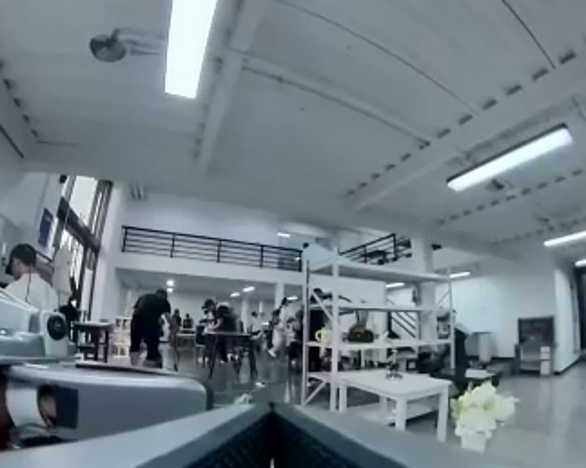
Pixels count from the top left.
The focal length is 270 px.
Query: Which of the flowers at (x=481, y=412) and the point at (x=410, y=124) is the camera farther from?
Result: The point at (x=410, y=124).
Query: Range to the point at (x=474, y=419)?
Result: 0.40 m.
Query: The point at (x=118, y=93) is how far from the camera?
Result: 1.89 m.
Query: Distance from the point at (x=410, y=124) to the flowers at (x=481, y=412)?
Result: 2.40 m.
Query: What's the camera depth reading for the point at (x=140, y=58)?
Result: 1.63 m.
